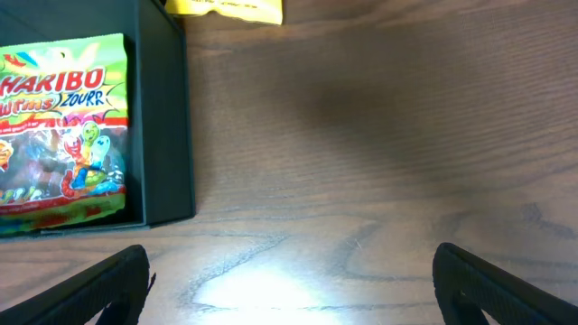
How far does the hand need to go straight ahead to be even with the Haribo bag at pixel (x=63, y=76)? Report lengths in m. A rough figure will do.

About 0.21 metres.

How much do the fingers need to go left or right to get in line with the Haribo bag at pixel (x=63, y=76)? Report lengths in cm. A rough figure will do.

Left 21 centimetres.

